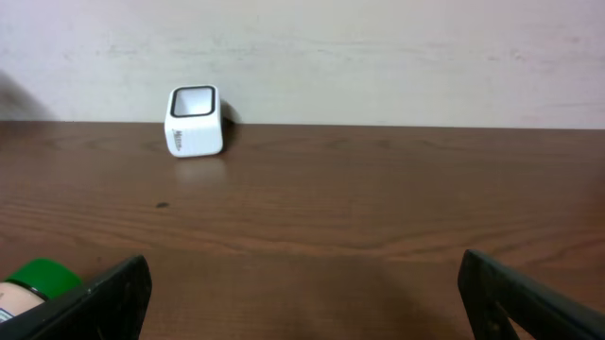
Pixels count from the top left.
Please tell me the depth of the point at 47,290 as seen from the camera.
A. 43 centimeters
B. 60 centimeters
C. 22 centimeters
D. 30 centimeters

C. 22 centimeters

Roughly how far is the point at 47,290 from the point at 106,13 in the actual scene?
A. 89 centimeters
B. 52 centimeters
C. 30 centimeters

B. 52 centimeters

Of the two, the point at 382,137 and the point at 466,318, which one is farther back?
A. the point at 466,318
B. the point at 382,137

B. the point at 382,137

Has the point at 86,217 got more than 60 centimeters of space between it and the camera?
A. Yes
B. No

B. No

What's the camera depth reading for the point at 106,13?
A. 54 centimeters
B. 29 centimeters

A. 54 centimeters

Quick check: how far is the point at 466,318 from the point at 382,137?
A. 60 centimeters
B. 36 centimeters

B. 36 centimeters

